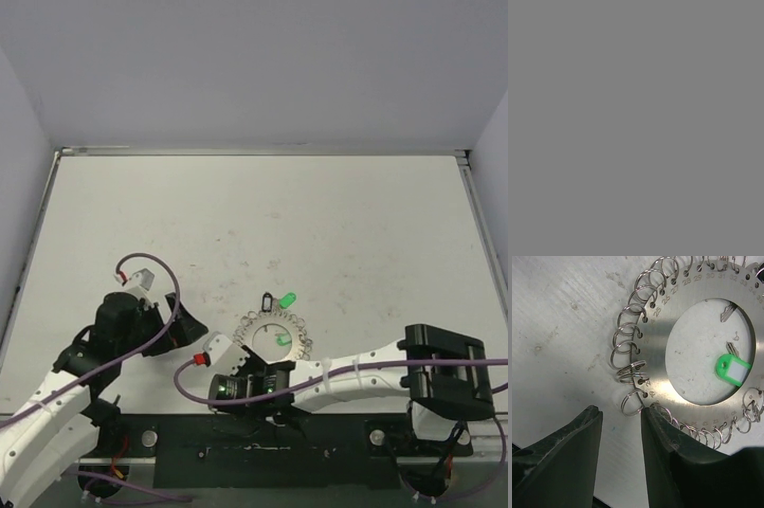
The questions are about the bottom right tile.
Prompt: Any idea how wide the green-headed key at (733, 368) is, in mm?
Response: 23 millimeters

